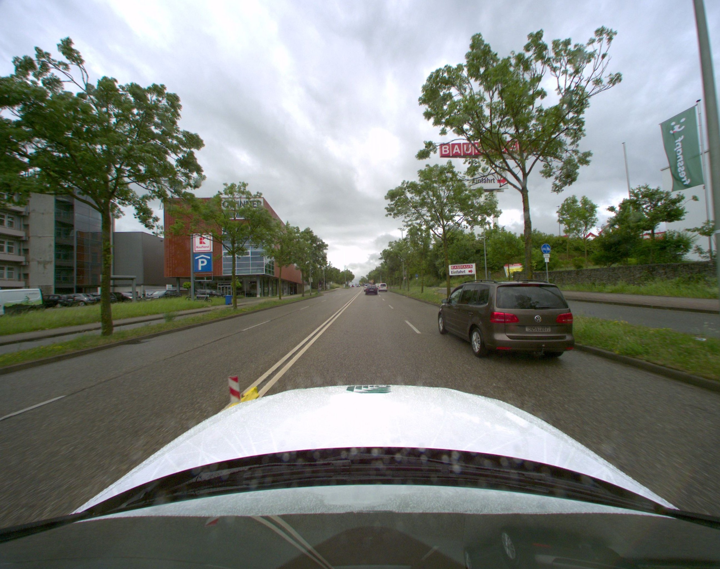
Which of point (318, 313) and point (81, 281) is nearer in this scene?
point (318, 313)

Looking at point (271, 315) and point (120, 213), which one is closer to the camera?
point (120, 213)

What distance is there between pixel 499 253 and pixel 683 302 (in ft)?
66.6

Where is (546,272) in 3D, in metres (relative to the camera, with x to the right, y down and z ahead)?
(15.34, -0.83, 22.82)

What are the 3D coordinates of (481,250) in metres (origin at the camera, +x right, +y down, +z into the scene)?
(21.04, -5.85, 48.74)

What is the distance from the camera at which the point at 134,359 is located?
21.5ft

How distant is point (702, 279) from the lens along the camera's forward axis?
39.0ft

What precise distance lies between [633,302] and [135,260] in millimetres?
74304

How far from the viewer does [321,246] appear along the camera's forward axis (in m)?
38.9

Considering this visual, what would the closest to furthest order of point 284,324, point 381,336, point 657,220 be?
point 381,336 < point 284,324 < point 657,220

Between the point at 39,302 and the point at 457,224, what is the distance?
2886 cm

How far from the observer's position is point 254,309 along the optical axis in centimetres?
2000

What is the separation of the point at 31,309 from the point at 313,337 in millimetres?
20298

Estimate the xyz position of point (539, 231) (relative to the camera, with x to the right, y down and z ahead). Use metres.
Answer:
(31.85, -9.35, 49.25)

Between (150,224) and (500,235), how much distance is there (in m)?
30.5

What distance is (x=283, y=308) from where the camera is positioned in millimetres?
21648

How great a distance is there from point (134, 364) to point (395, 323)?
7791 millimetres

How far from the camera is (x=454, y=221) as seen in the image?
19449 mm

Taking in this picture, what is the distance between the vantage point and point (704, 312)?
8.09m

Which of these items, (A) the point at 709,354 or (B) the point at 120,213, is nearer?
(A) the point at 709,354

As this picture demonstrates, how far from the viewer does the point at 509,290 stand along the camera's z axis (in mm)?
4792

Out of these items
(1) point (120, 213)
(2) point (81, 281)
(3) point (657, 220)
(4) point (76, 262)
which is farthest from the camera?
(2) point (81, 281)

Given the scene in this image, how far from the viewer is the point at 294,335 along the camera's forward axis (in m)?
8.55
